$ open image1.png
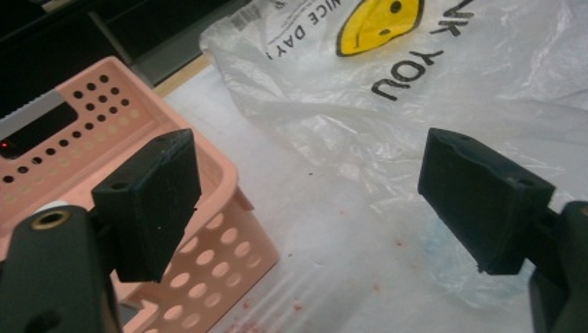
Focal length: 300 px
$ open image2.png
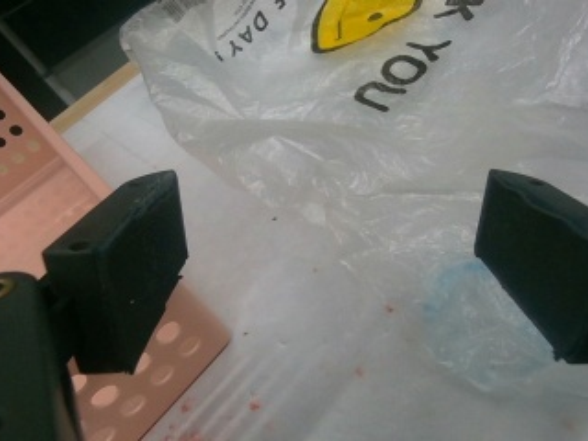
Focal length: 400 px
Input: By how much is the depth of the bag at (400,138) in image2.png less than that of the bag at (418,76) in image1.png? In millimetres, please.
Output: 39
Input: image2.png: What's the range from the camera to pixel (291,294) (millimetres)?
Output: 191
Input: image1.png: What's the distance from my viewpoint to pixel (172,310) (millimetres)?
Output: 149
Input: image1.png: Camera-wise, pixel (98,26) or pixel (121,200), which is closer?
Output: pixel (121,200)
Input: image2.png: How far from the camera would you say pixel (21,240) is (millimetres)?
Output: 297
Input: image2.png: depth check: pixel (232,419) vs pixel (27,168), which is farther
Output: pixel (27,168)
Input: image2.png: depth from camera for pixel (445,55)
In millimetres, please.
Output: 258
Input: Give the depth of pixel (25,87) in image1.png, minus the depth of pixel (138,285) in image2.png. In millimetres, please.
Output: 1297
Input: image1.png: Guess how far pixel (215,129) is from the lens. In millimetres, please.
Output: 317
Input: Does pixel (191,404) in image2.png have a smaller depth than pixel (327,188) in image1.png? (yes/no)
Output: yes
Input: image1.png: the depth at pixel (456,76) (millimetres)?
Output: 253
